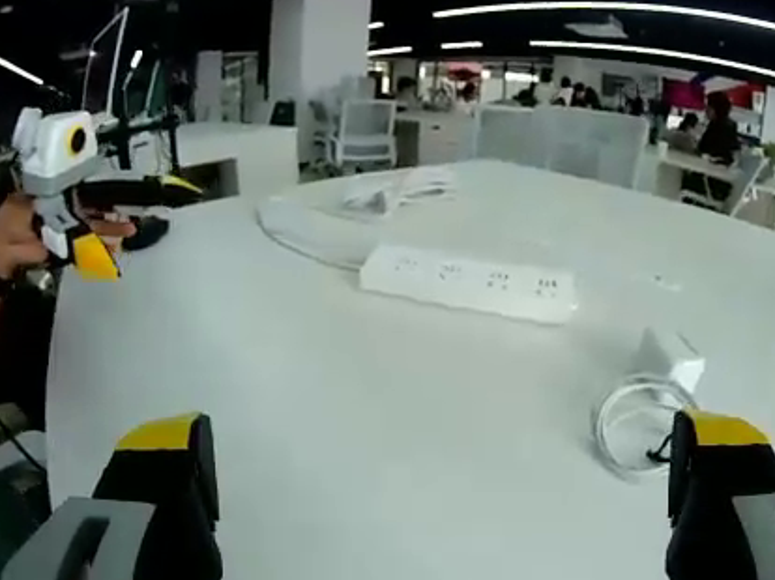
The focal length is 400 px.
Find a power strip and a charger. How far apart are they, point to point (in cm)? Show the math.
Power strip: at (468, 283), depth ≈ 35.1 cm
Charger: at (669, 360), depth ≈ 23.5 cm
Gap in the image plane ≈ 14.2 cm
Depth gap = 35.1 - 23.5 = 11.6 cm
Distance = √(gap in the image plane² + depth gap²) = √(14.2² + 11.6²) = 18.3 cm
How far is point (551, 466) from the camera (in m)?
0.195
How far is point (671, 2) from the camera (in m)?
3.180
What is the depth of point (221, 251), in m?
0.450
